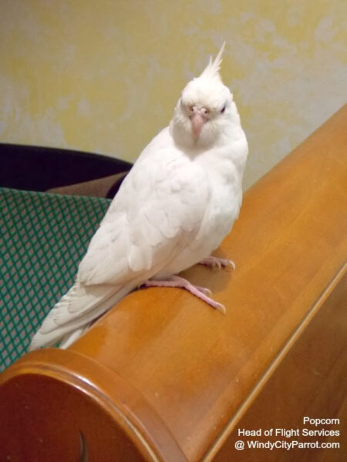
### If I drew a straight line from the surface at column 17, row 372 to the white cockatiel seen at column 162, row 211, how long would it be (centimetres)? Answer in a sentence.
The Euclidean distance from the surface at column 17, row 372 to the white cockatiel seen at column 162, row 211 measures 17.4cm.

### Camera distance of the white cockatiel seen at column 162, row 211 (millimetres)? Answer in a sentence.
The camera is separated from the white cockatiel seen at column 162, row 211 by 532mm.

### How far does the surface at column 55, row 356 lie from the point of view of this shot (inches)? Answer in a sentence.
The estimated depth of the surface at column 55, row 356 from the camera is 15.5in.

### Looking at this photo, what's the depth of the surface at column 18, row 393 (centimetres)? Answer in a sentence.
The estimated depth of the surface at column 18, row 393 from the camera is 39.6cm.

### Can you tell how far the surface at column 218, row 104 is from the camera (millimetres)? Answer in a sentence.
From where the picture was taken, the surface at column 218, row 104 is about 535mm away.

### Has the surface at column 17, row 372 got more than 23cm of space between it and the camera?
yes

